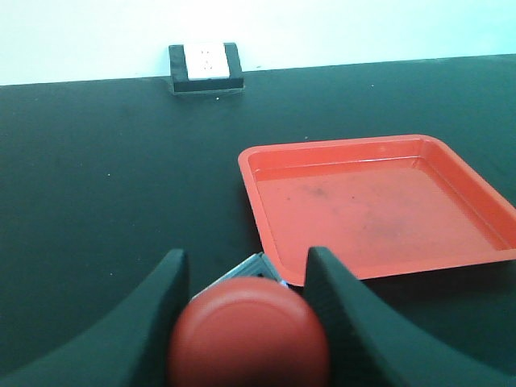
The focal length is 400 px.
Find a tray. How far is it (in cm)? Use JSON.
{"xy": [397, 205], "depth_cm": 55.3}
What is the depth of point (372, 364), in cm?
6.6
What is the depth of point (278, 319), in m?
0.091
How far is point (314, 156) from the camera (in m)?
0.615
